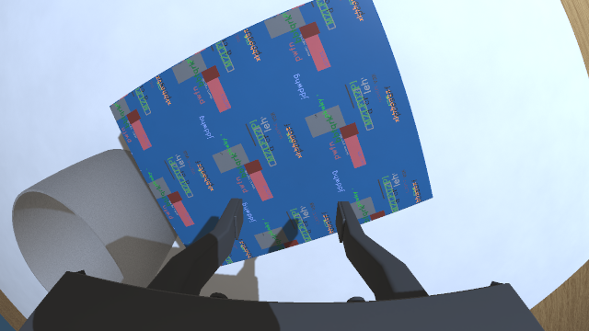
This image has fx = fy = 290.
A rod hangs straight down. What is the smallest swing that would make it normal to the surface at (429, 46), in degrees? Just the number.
0
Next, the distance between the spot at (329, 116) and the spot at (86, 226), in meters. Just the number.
0.28
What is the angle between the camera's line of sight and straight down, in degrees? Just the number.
20
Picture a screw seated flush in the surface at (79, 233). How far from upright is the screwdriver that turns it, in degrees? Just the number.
87
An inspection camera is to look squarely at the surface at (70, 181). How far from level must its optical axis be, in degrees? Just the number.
1
